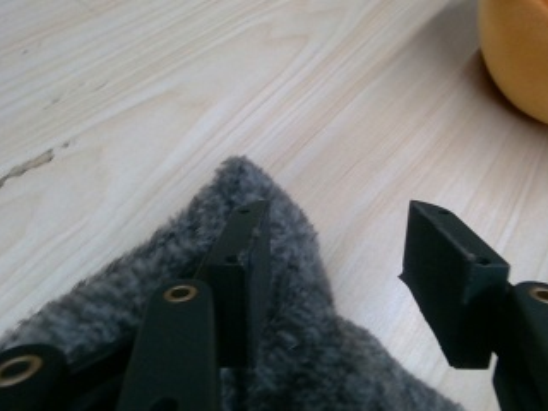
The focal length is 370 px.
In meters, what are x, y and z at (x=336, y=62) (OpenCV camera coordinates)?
(0.037, -0.083, 0.214)

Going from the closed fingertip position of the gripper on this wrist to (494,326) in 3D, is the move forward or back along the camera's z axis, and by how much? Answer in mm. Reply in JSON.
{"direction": "back", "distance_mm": 42}

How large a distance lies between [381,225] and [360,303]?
0.039 metres

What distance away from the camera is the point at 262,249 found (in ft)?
0.290

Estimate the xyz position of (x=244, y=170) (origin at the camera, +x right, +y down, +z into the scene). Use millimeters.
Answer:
(-12, -14, 155)

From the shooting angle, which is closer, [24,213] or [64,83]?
[24,213]

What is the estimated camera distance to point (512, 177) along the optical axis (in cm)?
19.2

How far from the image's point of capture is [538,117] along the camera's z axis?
200 millimetres

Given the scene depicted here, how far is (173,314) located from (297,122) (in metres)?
0.144

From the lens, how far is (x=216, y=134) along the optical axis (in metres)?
0.181

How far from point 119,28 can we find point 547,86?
22.5 cm

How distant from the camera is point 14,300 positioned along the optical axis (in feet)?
0.454

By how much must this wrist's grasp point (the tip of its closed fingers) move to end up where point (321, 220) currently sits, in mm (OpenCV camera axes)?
(2, -1, 55)

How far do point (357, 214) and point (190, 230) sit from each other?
0.281 feet

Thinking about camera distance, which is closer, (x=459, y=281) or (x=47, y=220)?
(x=459, y=281)

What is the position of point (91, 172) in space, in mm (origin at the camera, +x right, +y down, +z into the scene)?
(-77, -14, 164)

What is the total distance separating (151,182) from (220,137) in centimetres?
3.8

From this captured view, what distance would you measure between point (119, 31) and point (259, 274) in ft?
0.586

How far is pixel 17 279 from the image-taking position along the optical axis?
0.465 feet

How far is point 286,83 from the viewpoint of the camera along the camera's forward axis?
202 mm

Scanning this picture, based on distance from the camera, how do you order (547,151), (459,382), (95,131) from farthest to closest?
(547,151) → (95,131) → (459,382)

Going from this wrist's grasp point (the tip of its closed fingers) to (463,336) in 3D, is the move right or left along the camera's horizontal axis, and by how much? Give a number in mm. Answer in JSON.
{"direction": "right", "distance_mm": 19}

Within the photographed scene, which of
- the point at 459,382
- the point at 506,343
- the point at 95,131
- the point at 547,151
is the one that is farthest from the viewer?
the point at 547,151

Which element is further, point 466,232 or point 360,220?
point 360,220

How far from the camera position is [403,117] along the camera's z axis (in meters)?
0.202

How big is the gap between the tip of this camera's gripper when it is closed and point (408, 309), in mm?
66

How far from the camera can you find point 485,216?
17.8 cm
